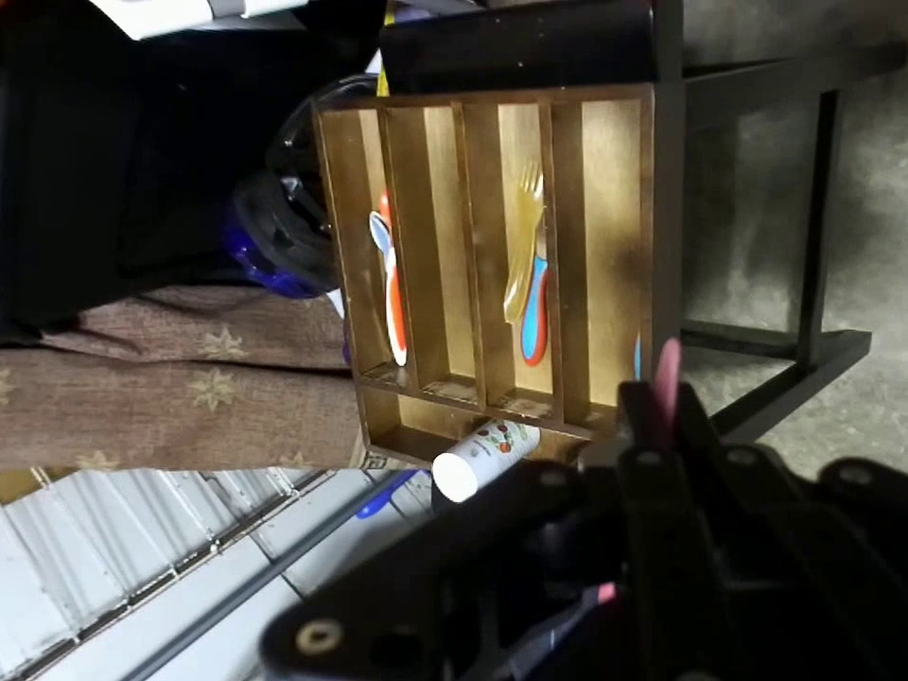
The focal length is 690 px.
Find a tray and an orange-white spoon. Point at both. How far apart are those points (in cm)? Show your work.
Tray: pixel (513, 96), depth ≈ 46.5 cm
Orange-white spoon: pixel (395, 307), depth ≈ 59.1 cm
Difference in the image plane ≈ 17.1 cm
Depth difference = 59.1 − 46.5 = 12.6 cm
Total distance = √(difference in the image plane² + depth difference²) = √(17.1² + 12.6²) = 21.2 cm
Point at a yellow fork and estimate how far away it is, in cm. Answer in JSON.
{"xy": [524, 247], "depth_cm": 52.0}
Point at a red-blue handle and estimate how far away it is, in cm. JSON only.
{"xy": [533, 316], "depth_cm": 52.5}
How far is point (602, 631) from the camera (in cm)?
8.9
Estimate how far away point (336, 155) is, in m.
0.565
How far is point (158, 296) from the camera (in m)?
1.230
